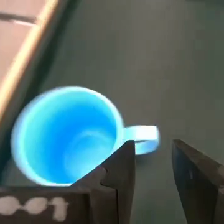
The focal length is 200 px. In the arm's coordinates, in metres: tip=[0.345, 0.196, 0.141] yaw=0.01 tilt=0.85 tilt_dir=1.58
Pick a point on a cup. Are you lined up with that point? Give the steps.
Cup: pixel (66, 140)
Where the gripper would land if lowered straight down: (147, 189)
Error right in the image ≈ -0.094 m
Error up in the image ≈ 0.052 m
Image right, in the arm's axes = (cos(yaw), sin(yaw)) = (cos(0.01), sin(0.01)) = (1.000, 0.010)
Image up, in the arm's axes = (-sin(yaw), cos(yaw)) = (-0.010, 1.000)
Move = error right * image right + error up * image up = -0.094 * (1.000, 0.010) + 0.052 * (-0.010, 1.000) = (-0.095, 0.051) m
New position = tip + move = (0.345, 0.196) + (-0.095, 0.051) = (0.250, 0.247) m
Length of the move = sqrt((-0.095)^2 + 0.051^2) = 0.108 m
Lined up (within 0.02 m)? 0.108 >= 0.02, so no
